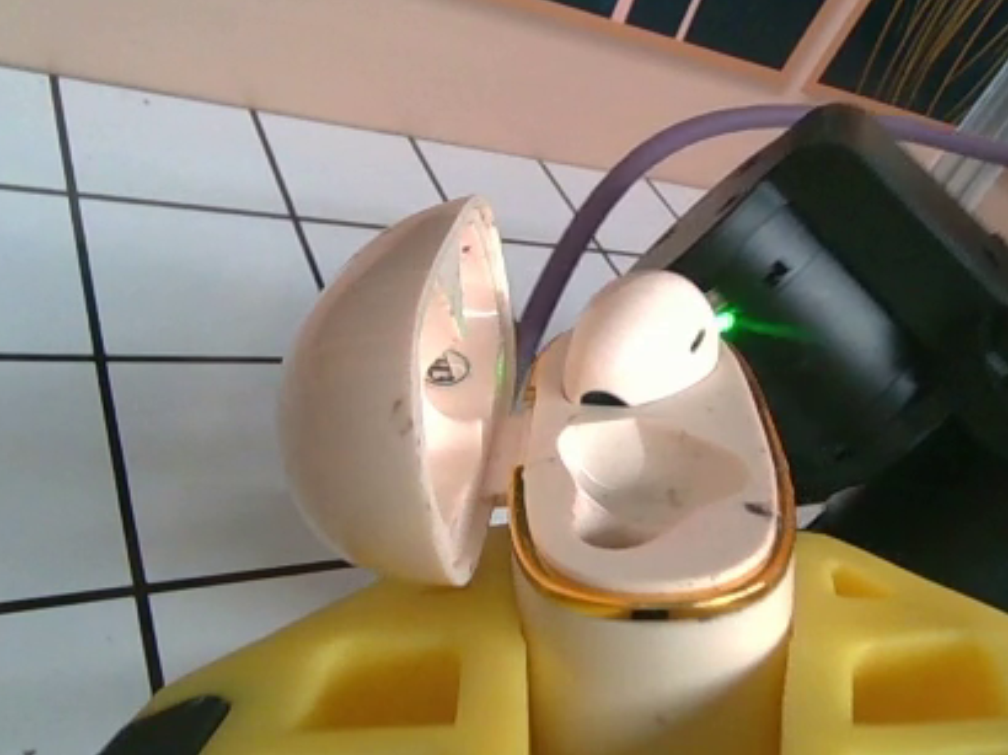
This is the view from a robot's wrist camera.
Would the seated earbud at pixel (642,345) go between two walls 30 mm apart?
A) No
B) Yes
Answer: B)
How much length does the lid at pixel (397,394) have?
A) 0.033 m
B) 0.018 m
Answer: A)
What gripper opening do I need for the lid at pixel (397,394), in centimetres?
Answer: 2.0 cm
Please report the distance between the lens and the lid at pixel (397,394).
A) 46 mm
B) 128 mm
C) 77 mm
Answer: C)
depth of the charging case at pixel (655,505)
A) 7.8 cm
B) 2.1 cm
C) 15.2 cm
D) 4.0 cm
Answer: A)
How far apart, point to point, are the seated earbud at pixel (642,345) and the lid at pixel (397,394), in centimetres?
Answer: 2.1 cm
